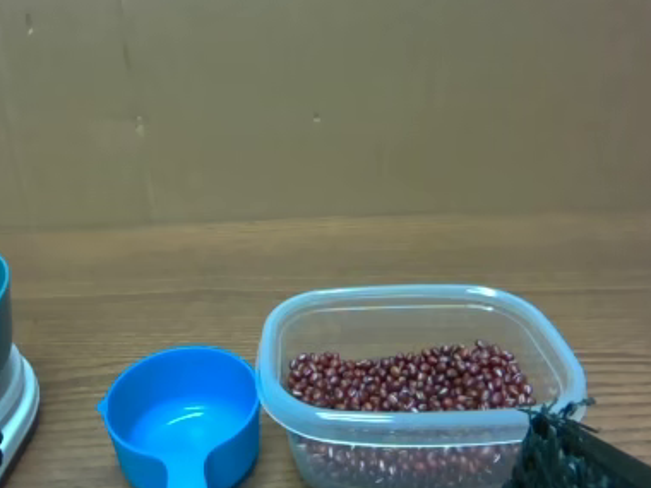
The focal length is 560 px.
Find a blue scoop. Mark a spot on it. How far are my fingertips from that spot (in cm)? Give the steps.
Where the fingertips would meet: pixel (252, 441), depth ≈ 9.5 cm
Blue scoop: pixel (180, 403), depth ≈ 35.1 cm
Forward = object depth − fingertip depth = 35.1 − 9.5 = 25.6 cm
Right of the fingertips ≈ -4.6 cm
Down from the fingertips ≈ 7.0 cm
Distance = √(forward² + right² + down²) = √(25.6² + (-4.6)² + 7.0²) = 26.9 cm
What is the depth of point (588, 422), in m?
0.33
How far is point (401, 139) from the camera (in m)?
0.58
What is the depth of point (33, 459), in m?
0.33
